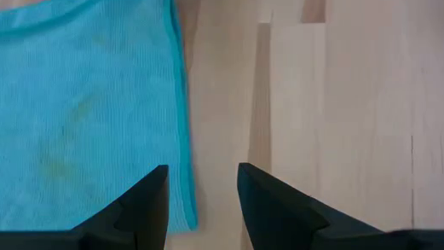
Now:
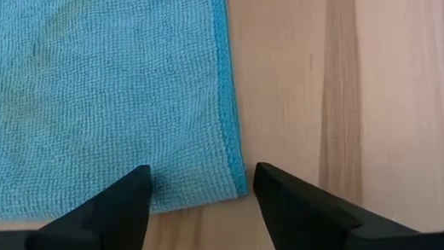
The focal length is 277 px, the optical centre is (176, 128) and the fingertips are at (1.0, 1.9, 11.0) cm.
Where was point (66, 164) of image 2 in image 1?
[83, 209]
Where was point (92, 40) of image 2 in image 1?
[100, 125]
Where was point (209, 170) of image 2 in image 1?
[172, 213]
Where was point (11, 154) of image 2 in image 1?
[50, 202]
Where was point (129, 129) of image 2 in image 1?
[124, 186]
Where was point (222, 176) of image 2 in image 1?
[181, 218]
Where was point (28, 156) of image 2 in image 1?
[60, 203]
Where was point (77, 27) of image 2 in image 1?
[91, 116]
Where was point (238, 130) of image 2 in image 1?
[190, 189]
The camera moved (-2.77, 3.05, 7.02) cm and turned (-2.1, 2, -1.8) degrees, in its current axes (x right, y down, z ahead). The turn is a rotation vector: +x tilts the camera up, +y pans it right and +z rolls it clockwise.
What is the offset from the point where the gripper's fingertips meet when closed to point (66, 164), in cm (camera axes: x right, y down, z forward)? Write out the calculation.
Match in image 1: (83, 209)
Lens distortion: small
With the camera's turn undone = (83, 209) rotated by (2.1, -2, 1.8) degrees = (71, 196)
Parallax in y = 196 - 164 = 32 px
Pixels from centre = 196 - 128 = 68 px
Depth = (focal length * move down - pixels from centre * move ahead) / parallax = (277 * 3.05 - 68 * 7.02) / 32 = (844.85 - 477.36) / 32 = 367.49 / 32 = 11.5 cm
Right of the camera = (x - centre x) * depth / focal length = (66 - 176) * 11.5 / 277 = -4.6 cm
Down from the camera = (y - centre y) * depth / focal length = (164 - 128) * 11.5 / 277 = 1.5 cm
From the fingertips = (right, down, depth) - fingertips = (-4.6, 1.5, 11.5) - (1.0, 1.9, 11.0) = (-5.6, -0.4, 0.5) cm
Between the fingers? no
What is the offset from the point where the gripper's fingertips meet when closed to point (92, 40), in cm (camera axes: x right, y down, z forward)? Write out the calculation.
Match in image 1: (100, 125)
Lens distortion: small
With the camera's turn undone = (100, 125) rotated by (2.1, -2, 1.8) degrees = (90, 112)
Parallax in y = 112 - 40 = 72 px
Pixels from centre = 112 - 128 = -16 px
Depth = (focal length * move down - pixels from centre * move ahead) / parallax = (277 * 3.05 - (-16) * 7.02) / 72 = (844.85 - (-112.32)) / 72 = 957.17 / 72 = 13.3 cm
Right of the camera = (x - centre x) * depth / focal length = (92 - 176) * 13.3 / 277 = -4.0 cm
Down from the camera = (y - centre y) * depth / focal length = (40 - 128) * 13.3 / 277 = -4.2 cm
From the fingertips = (right, down, depth) - fingertips = (-4.0, -4.2, 13.3) - (1.0, 1.9, 11.0) = (-5.0, -6.1, 2.3) cm
Between the fingers? no
